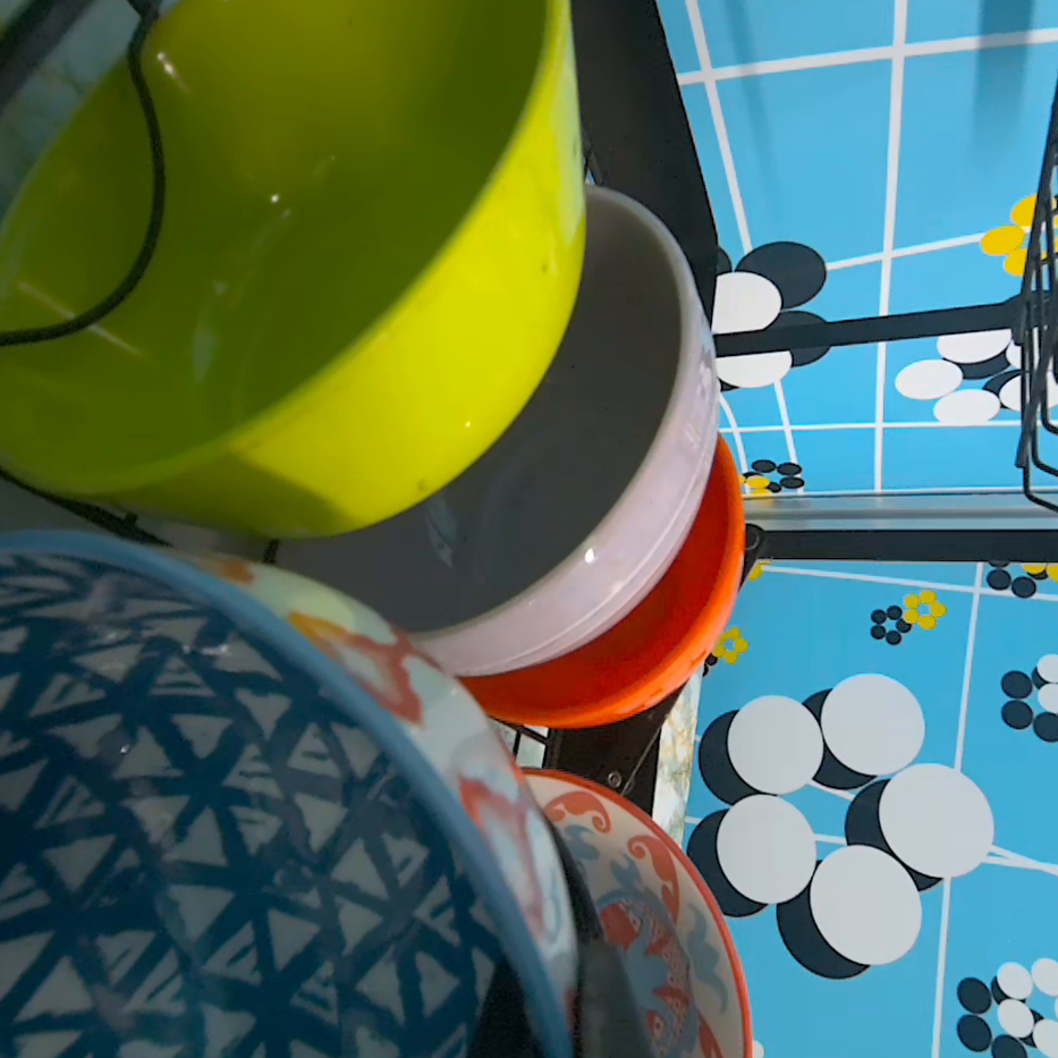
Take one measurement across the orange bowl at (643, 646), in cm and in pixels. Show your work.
Real span ≈ 8.2 cm
Opposite edges: (526, 725), (744, 524)
Apparent span = √((744 - 526)² + (725 - 524)²) = 297 px
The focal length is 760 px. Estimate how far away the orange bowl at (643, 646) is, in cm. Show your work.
Distance = focal length · real span / apparent span = 760 · 8.2 / 297 = 21.0 cm
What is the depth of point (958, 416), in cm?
53.4
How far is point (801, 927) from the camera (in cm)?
57.0
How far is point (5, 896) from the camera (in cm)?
12.7
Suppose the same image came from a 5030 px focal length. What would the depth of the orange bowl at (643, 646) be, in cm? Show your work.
Distance = focal length · real span / apparent span = 5030 · 8.2 / 297 = 138.9 cm
